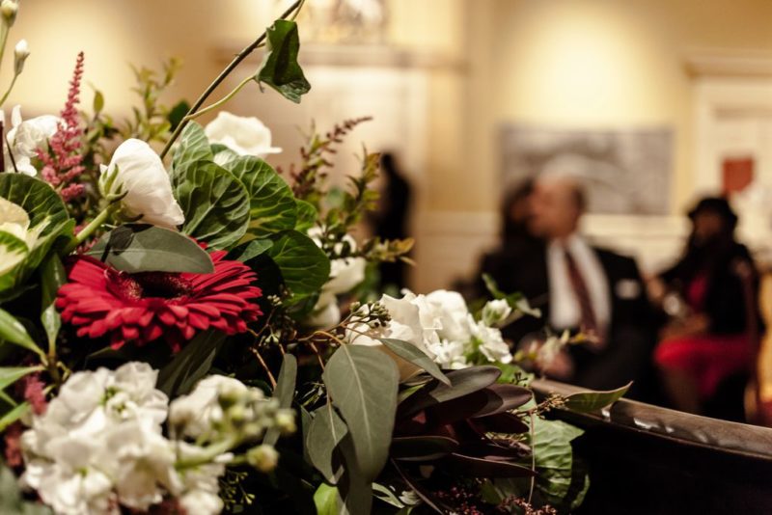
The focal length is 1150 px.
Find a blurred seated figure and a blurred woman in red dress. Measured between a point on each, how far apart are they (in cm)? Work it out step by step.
Blurred seated figure: pixel (577, 293), depth ≈ 465.5 cm
Blurred woman in red dress: pixel (706, 310), depth ≈ 474.4 cm
Gap across the image ≈ 55.3 cm
Depth gap = 474.4 − 465.5 = 8.9 cm
Straight-line distance = √(gap across the image² + depth gap²) = √(55.3² + 8.9²) = 56.0 cm
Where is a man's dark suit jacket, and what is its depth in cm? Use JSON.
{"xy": [622, 315], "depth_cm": 466.6}
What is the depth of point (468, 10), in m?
7.012
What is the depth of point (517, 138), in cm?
707.4
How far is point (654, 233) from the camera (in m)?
7.068
